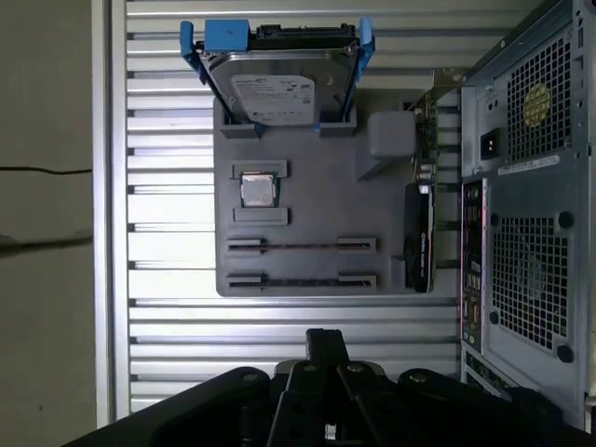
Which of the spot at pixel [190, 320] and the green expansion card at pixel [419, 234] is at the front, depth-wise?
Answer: Out of the spot at pixel [190, 320] and the green expansion card at pixel [419, 234], closest to the camera is the green expansion card at pixel [419, 234].
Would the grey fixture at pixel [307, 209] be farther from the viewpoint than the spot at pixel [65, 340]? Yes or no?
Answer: No
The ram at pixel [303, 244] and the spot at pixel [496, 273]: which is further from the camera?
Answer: Comparing the ram at pixel [303, 244] with the spot at pixel [496, 273], the object at greater depth is the ram at pixel [303, 244].
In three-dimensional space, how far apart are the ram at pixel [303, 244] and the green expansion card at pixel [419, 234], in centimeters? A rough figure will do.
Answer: The vector from the ram at pixel [303, 244] to the green expansion card at pixel [419, 234] has a length of 12 centimeters.
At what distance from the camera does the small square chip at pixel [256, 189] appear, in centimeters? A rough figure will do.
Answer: The distance from the camera to the small square chip at pixel [256, 189] is 36 centimeters.
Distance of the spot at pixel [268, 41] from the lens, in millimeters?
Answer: The spot at pixel [268, 41] has a depth from the camera of 222 millimeters.
